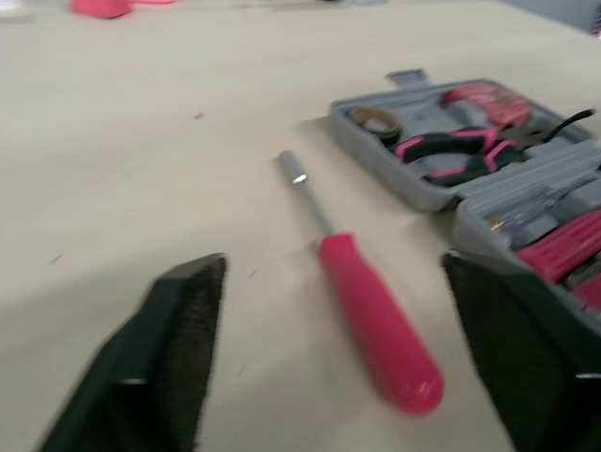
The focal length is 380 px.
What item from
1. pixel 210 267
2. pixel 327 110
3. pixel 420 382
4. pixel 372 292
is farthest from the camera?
pixel 327 110

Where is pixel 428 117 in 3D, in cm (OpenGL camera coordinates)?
(10.3, 8.7, -30.2)

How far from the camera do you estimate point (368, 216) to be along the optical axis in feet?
0.71

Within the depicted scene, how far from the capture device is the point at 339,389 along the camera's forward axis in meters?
0.14

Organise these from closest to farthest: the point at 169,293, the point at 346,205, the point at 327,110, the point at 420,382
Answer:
the point at 169,293, the point at 420,382, the point at 346,205, the point at 327,110

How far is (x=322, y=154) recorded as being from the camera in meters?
0.26

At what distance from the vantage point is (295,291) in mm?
173

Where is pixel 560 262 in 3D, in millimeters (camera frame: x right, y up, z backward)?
(132, -19, -189)

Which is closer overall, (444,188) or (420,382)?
(420,382)

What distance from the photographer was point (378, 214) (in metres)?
0.22

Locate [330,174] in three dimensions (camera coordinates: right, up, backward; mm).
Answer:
(20, 33, -240)

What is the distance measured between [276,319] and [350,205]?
89mm

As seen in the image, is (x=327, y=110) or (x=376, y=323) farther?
(x=327, y=110)

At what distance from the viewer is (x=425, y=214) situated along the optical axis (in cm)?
22.4

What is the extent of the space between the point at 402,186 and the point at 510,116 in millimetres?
155

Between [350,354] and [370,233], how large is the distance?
2.90 inches

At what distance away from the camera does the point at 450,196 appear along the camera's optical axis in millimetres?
215

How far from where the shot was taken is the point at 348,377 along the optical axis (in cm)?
14.7

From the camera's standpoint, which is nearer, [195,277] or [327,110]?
[195,277]

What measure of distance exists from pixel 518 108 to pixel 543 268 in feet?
0.63

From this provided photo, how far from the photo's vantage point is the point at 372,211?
0.22 meters

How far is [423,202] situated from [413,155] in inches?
1.72

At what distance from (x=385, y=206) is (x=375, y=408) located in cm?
11.8
